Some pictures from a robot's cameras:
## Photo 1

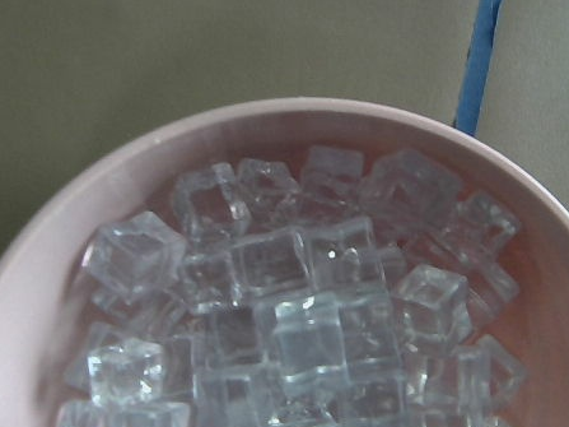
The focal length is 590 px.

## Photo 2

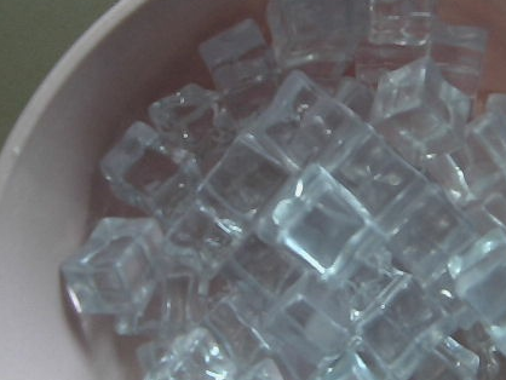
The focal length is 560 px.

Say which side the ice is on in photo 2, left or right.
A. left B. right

B

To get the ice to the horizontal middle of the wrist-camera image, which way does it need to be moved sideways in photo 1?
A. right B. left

A

